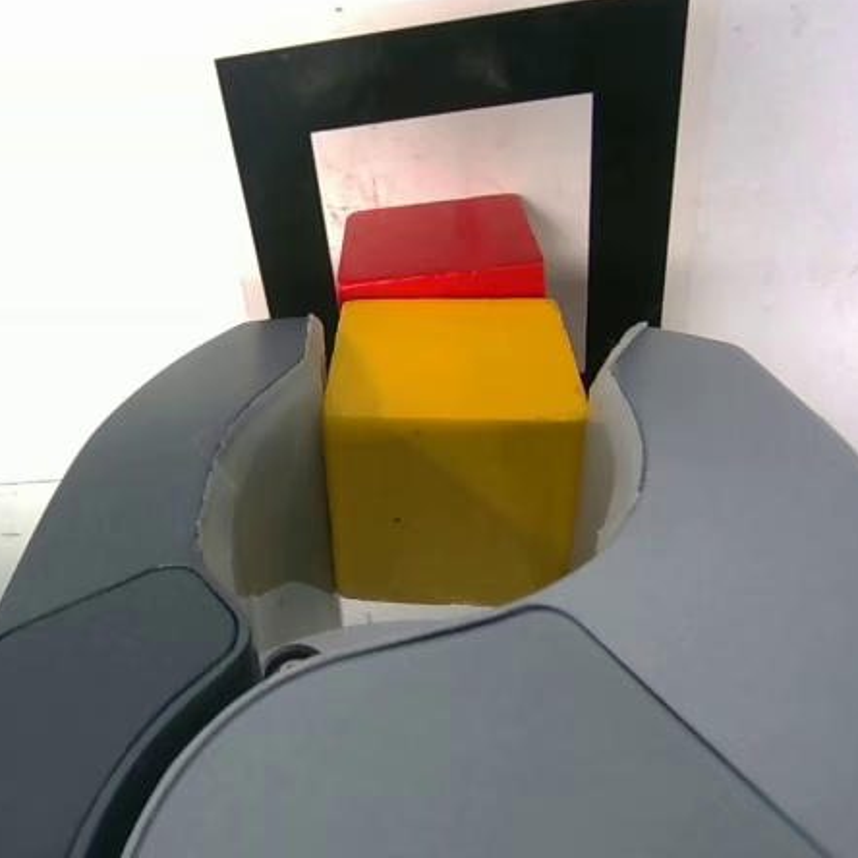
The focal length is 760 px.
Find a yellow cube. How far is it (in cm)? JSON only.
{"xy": [457, 455], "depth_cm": 11.1}
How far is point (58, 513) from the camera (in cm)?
8.4
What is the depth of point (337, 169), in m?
0.174
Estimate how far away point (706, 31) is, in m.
0.152
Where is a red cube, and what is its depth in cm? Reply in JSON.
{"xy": [443, 250], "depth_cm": 15.0}
